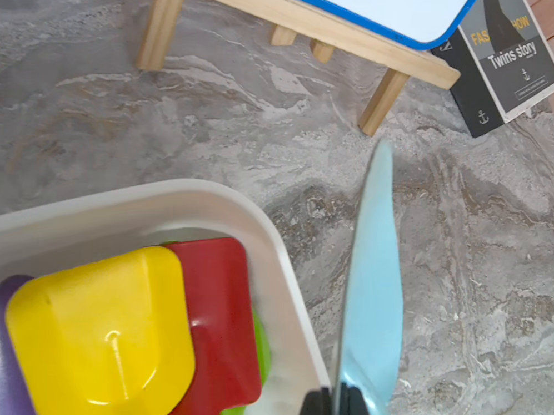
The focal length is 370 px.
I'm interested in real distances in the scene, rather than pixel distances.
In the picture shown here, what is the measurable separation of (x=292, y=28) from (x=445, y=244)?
0.764ft

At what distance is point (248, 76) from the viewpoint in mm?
289

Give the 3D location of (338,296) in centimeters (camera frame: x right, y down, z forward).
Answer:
(4.8, 6.3, 28.1)

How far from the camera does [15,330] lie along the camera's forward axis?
184mm

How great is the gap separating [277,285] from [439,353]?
0.18 meters

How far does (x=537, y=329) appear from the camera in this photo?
36.5 centimetres

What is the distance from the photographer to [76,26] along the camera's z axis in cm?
24.9

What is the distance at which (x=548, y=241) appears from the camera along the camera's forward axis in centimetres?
40.6

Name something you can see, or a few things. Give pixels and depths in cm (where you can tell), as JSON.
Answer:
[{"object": "box", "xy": [96, 213], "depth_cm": 18.6}, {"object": "blue blade", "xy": [372, 277]}]

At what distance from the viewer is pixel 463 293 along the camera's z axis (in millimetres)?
331

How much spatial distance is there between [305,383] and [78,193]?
16.3 centimetres

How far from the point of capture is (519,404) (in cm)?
33.2

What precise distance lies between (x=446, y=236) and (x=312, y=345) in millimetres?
204

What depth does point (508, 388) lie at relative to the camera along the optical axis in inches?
13.00

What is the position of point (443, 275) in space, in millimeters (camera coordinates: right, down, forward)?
(153, 59, 326)

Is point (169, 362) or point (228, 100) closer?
point (169, 362)

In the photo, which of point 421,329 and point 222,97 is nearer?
point 222,97
